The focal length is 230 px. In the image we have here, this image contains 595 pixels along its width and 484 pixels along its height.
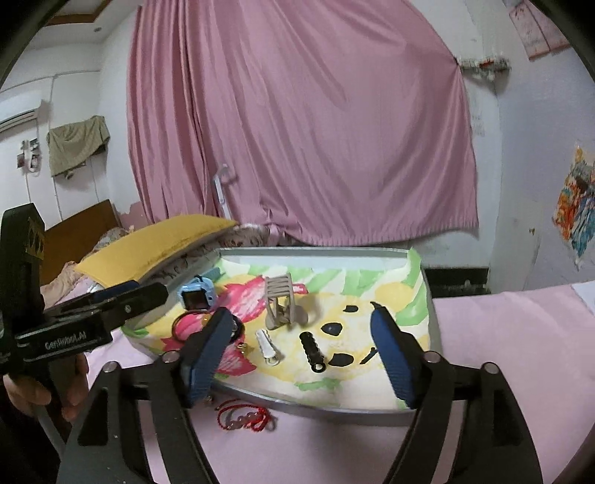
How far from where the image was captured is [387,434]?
0.121 m

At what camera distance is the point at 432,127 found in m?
0.914

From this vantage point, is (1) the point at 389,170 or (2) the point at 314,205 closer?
(1) the point at 389,170

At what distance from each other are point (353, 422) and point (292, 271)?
26.0 cm

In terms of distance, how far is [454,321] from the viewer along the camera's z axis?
20.7 cm

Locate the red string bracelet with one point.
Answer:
(244, 414)

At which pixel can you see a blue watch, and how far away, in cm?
(196, 296), 28.0 cm

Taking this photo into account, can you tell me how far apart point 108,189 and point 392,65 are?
2.944 metres

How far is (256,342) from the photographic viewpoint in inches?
9.16

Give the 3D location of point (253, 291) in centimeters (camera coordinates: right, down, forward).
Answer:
(-6.7, 5.9, 32.4)

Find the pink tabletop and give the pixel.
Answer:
(502, 335)

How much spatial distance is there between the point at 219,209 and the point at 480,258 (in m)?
1.760

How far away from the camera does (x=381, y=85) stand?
2.911 ft

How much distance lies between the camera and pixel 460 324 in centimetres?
20.0

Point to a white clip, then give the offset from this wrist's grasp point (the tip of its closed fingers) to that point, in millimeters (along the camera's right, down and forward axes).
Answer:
[269, 347], offset (-32, 61, 89)

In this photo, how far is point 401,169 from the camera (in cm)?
108.1

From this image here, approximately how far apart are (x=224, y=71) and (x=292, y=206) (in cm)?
101.1

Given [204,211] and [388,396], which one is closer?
[388,396]

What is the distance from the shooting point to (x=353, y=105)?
99.3 centimetres

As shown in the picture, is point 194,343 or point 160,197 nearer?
point 194,343

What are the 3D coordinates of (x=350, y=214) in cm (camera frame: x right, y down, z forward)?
(29.6, -21.3, 128.8)
